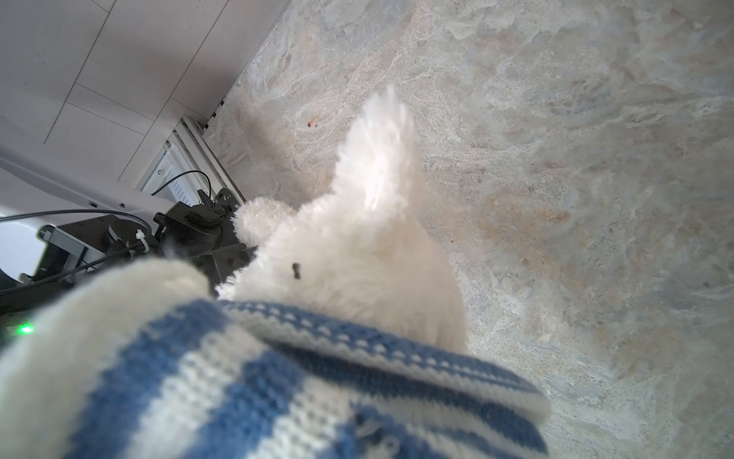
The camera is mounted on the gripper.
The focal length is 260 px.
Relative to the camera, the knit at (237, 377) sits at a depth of 4.8 cm.
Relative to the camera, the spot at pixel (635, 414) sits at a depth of 27.1 cm.
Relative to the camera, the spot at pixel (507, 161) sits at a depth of 32.8 cm.
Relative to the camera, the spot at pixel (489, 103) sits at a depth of 34.0 cm.
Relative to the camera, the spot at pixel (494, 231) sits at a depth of 33.0 cm.
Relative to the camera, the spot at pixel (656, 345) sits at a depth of 26.8 cm.
